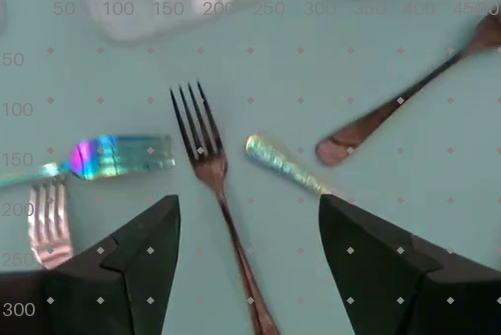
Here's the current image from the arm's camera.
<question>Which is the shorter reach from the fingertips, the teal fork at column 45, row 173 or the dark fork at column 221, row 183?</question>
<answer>The dark fork</answer>
